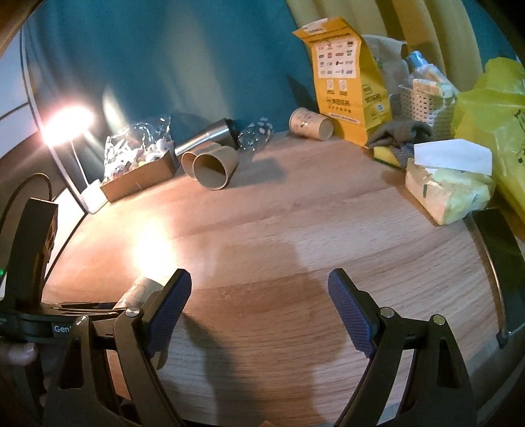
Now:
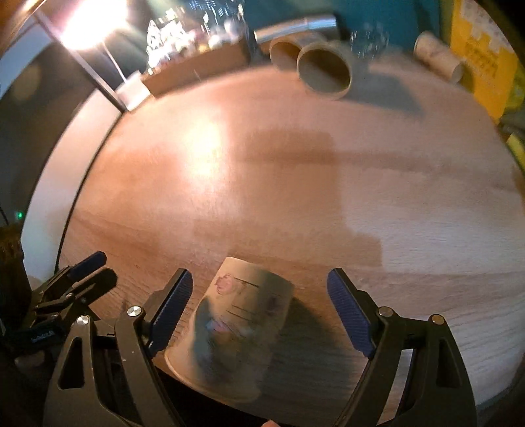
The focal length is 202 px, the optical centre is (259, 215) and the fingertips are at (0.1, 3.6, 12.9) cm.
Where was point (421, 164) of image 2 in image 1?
[274, 211]
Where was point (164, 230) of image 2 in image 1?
[112, 288]
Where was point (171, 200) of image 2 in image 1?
[117, 270]
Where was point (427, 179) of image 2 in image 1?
[278, 218]
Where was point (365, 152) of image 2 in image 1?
[231, 218]
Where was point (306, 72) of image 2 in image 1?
[201, 174]
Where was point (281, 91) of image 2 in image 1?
[189, 192]
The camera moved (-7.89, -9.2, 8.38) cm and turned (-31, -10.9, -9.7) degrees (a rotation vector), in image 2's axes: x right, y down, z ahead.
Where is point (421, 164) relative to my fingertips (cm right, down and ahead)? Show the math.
Same point in image 1: (274, 211)
Lens distortion: too large to triangulate
Depth ≈ 15.6 cm
Right of the camera ≈ 16.9 cm
Down from the camera ≈ -5.3 cm
From the fingertips = (right, down, depth) - fingertips = (16.9, -5.3, 15.6) - (0.1, 3.6, 12.9) = (16.8, -8.9, 2.7) cm
Between the fingers? no
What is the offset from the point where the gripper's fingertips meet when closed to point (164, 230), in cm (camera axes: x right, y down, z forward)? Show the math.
Same point in image 1: (112, 288)
Lens distortion: too large to triangulate
Depth ≈ 22.8 cm
Right of the camera ≈ -11.5 cm
Down from the camera ≈ 1.9 cm
From the fingertips = (right, down, depth) - fingertips = (-11.5, 1.9, 22.8) - (0.1, 3.6, 12.9) = (-11.6, -1.7, 9.9) cm
Between the fingers? no
